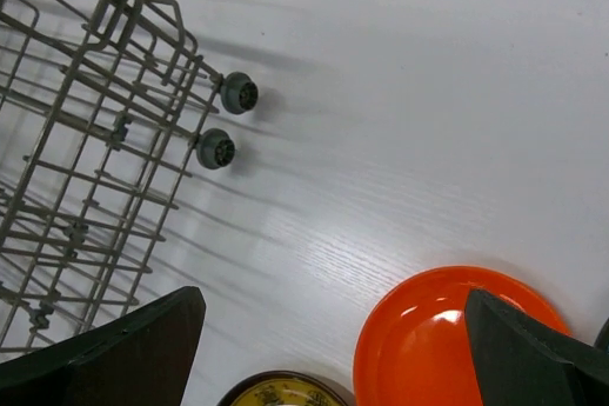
Q1. If a hook dragged the orange plate near (414,373) horizontally until it reached the nearer side edge of the picture, would it move left or right?
[1] right
[2] left
A1. 1

Q2. For a grab at the centre of this view, which way would the grab be too far relative to the orange plate near (414,373), left or right?
[1] right
[2] left
A2. 2

